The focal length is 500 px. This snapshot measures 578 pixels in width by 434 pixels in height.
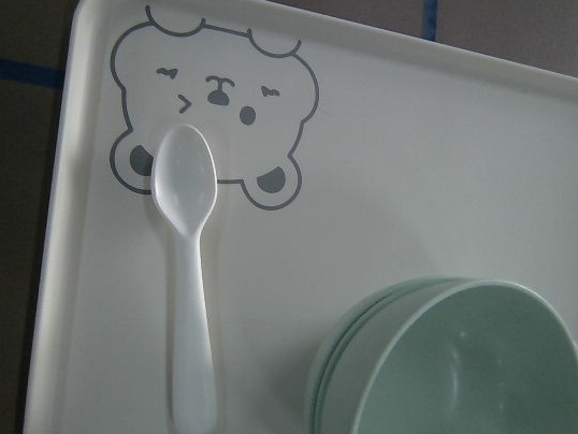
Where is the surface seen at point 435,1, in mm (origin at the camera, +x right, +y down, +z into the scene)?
(100, -147, 339)

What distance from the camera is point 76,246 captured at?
10.30 inches

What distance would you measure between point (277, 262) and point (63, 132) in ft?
0.440

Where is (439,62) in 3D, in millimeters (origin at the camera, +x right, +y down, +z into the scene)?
(100, -102, 330)

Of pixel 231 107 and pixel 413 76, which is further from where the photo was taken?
pixel 413 76

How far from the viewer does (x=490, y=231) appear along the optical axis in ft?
1.086

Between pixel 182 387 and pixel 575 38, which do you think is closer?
pixel 182 387

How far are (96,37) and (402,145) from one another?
19.0 cm

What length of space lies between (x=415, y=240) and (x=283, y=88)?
0.125 meters

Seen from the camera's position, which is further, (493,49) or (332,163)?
(493,49)

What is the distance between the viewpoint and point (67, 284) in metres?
0.259

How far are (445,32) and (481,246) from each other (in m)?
0.147

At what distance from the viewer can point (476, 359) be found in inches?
10.65

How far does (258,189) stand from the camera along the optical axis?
292 mm

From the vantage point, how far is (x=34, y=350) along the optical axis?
0.253 metres

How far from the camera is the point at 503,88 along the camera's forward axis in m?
0.343

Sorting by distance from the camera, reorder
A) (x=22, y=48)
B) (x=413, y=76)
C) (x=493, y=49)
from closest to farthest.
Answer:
1. (x=22, y=48)
2. (x=413, y=76)
3. (x=493, y=49)

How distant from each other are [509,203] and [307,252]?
0.486 ft

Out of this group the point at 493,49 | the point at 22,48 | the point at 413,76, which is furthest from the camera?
the point at 493,49

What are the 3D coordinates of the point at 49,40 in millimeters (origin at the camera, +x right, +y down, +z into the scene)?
(-127, -94, 269)

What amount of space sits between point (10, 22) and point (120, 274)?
14.5 centimetres

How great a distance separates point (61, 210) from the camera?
26.0 cm

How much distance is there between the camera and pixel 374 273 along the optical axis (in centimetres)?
30.6
